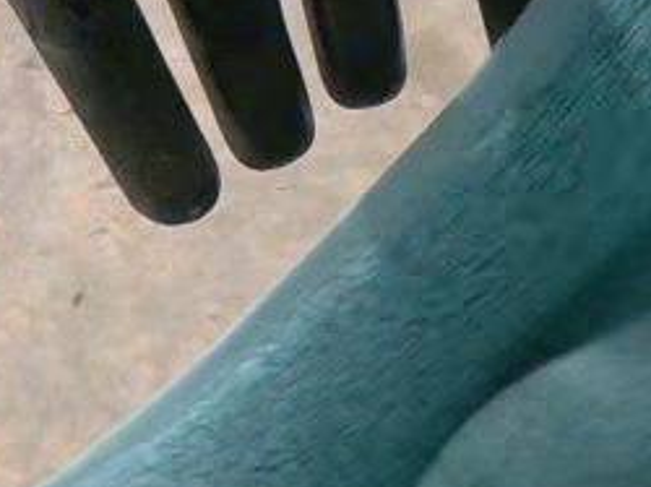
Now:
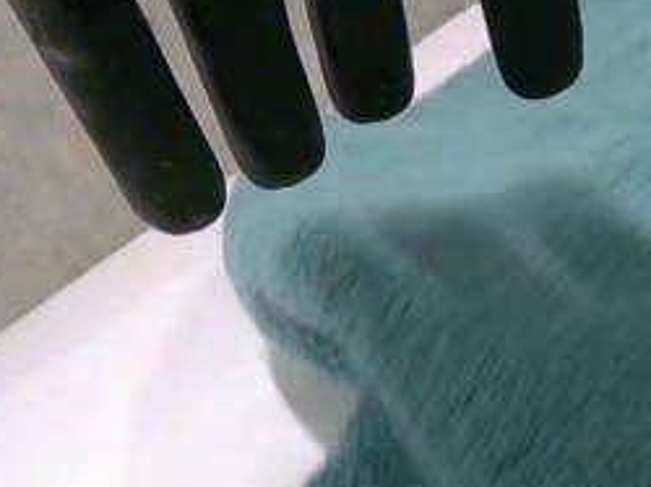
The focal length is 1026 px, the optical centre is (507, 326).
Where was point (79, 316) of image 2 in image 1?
out of view
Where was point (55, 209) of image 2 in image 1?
out of view
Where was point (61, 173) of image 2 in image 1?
out of view
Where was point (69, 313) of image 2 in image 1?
out of view
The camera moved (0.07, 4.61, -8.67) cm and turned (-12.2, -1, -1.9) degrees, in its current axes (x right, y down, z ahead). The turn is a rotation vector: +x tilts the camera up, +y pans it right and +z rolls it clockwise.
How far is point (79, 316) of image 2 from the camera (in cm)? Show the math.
Match in image 1: out of view, so can't triangulate
Depth: about 54.6 cm
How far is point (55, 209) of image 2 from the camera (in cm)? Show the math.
Match in image 1: out of view, so can't triangulate
Depth: about 62.2 cm
